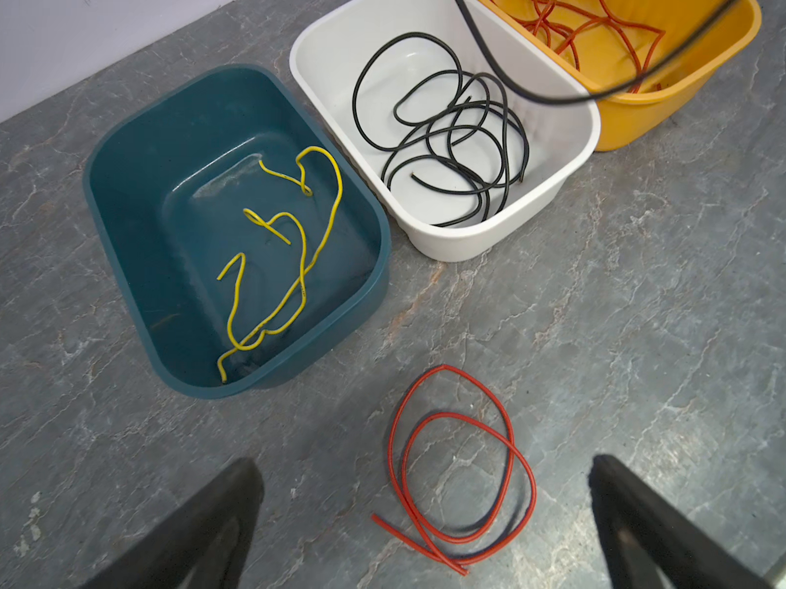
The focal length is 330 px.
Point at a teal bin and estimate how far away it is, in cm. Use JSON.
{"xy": [174, 176], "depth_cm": 30.9}
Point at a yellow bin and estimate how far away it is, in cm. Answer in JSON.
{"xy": [632, 113], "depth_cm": 24.7}
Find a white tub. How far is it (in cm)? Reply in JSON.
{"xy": [338, 43], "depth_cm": 30.8}
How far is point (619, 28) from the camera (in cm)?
33.6
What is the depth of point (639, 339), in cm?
24.1
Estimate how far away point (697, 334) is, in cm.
24.0
